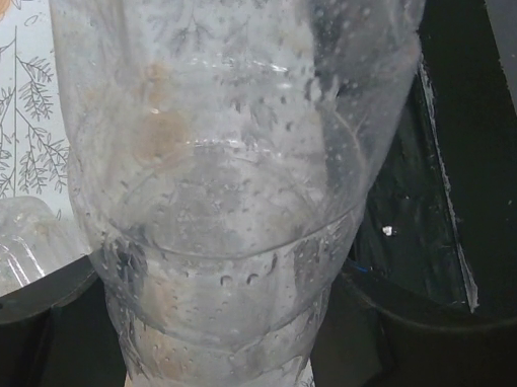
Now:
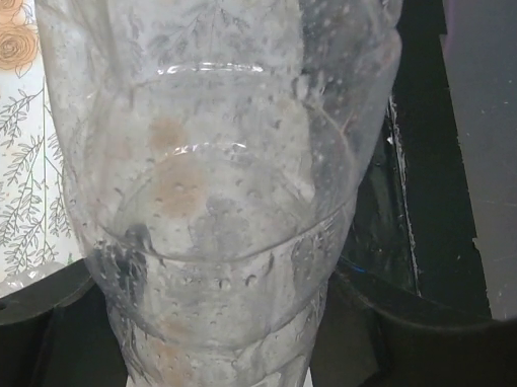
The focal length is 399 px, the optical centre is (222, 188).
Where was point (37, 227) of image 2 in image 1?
[5, 184]
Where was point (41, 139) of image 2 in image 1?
[12, 91]
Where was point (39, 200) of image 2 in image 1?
[8, 155]
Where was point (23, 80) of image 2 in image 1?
out of view
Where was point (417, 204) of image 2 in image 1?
[451, 140]
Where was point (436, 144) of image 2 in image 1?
[471, 70]
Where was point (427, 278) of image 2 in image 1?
[469, 228]
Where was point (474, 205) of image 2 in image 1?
out of view
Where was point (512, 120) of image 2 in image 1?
out of view
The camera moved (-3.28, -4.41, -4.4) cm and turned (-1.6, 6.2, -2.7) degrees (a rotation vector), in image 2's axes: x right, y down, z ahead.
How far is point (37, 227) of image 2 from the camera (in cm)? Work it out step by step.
Same point in image 1: (5, 184)
Lens distortion: small
Without the rotation = (5, 184) rotated by (1.6, -6.2, 2.7) degrees = (-54, 160)
Disparity in x = -54 − 37 = -91 px
Pixels from centre = -54 − 222 = -276 px
Depth = (focal length × move right − pixels from centre × move ahead) ÷ disparity = (399 × (-3.28) − (-276) × (-4.4)) ÷ (-91) = (-1308.72 − 1214.4) ÷ (-91) = -2523.12 ÷ (-91) = 27.7 cm
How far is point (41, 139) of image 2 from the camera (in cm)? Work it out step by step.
Same point in image 1: (12, 91)
Lens distortion: small
Without the rotation = (12, 91) rotated by (1.6, -6.2, 2.7) degrees = (-43, 61)
Disparity in x = -43 − 41 = -84 px
Pixels from centre = -43 − 222 = -265 px
Depth = (focal length × move right − pixels from centre × move ahead) ÷ disparity = (399 × (-3.28) − (-265) × (-4.4)) ÷ (-84) = (-1308.72 − 1166) ÷ (-84) = -2474.72 ÷ (-84) = 29.5 cm
